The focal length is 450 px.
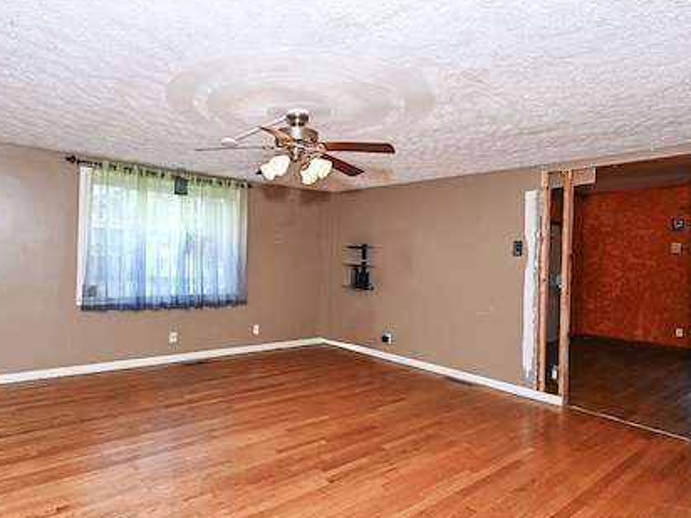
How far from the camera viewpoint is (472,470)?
10.1 feet

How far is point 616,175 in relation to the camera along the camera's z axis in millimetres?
6108

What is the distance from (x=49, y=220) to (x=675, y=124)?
17.4 feet

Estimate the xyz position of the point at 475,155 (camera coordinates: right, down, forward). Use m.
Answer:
(1.15, -0.96, 4.38)

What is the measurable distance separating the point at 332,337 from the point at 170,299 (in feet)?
8.67

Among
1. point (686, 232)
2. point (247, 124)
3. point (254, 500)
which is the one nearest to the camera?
point (254, 500)

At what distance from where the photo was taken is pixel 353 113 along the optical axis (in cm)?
303

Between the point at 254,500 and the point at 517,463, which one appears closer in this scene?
the point at 254,500

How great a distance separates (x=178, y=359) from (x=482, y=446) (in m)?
3.40

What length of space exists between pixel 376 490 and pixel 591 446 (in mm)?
1868

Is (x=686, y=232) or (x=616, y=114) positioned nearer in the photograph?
(x=616, y=114)

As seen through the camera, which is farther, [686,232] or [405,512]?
[686,232]

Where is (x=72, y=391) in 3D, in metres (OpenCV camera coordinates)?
(-2.54, 1.23, 3.84)

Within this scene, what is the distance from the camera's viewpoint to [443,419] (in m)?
3.97

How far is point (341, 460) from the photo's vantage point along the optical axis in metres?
3.02

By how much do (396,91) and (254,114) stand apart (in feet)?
3.14

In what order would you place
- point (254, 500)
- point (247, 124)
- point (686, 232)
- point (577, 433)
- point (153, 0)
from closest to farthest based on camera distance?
point (153, 0) → point (254, 500) → point (247, 124) → point (577, 433) → point (686, 232)

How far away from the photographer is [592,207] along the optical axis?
8.31 meters

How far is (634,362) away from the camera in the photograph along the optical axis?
6.52 metres

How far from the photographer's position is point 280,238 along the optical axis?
6256 millimetres

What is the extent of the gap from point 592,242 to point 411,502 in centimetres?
697

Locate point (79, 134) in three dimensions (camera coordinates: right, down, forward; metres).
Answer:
(-2.28, -1.06, 3.51)

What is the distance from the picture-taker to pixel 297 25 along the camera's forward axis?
1.89 meters
